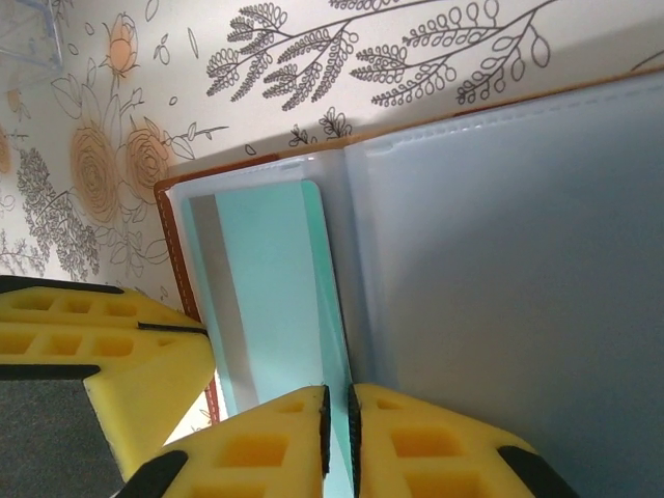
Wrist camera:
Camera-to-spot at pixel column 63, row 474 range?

Its depth is about 101 millimetres.

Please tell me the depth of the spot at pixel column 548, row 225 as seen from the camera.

Somewhere near 66 millimetres.

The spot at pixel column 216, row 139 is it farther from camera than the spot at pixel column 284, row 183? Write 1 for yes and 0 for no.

1

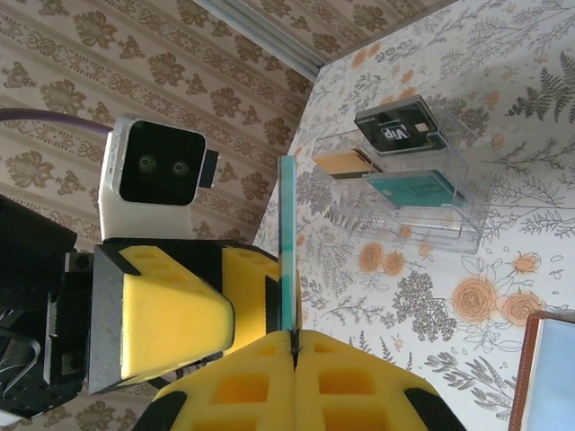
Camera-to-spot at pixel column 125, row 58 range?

Its depth is about 670 millimetres.

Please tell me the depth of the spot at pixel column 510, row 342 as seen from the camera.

Somewhere near 282 millimetres.

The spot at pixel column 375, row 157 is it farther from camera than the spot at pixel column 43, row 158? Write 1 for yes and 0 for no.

0

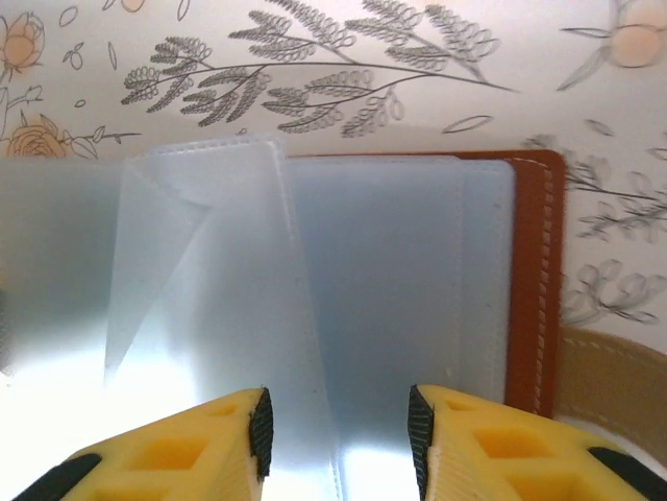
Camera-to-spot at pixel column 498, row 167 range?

Its depth is about 96 millimetres.

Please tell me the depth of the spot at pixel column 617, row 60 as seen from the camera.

Somewhere near 88 millimetres.

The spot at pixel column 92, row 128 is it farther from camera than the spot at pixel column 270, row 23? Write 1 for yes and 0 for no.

1

